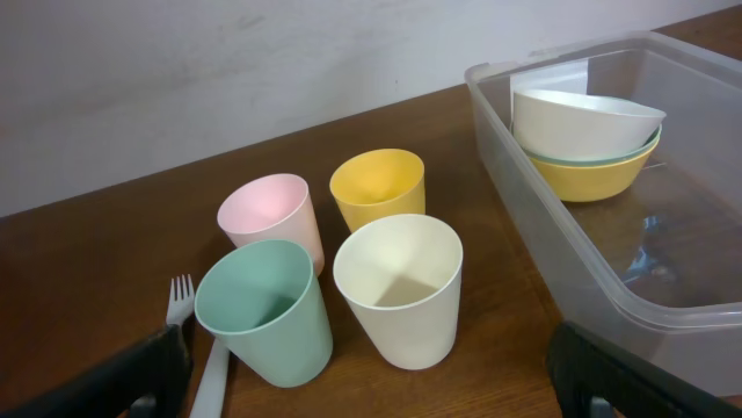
Prompt: If you index the photo as a matrix with rows counted from the top, does the yellow cup at pixel <377, 181> sit in a later row than the green cup at pixel <261, 311>?
A: no B: yes
Response: A

Prompt: If the camera pans steadily, which direction, left or right, makes the yellow bowl at pixel <583, 184> drop out of view soonest?
A: left B: right
Response: A

Prompt: To get the green cup at pixel <261, 311> sliding toward the yellow cup at pixel <377, 181>, which side of it do I hit, right or left, camera view?
A: left B: right
Response: A

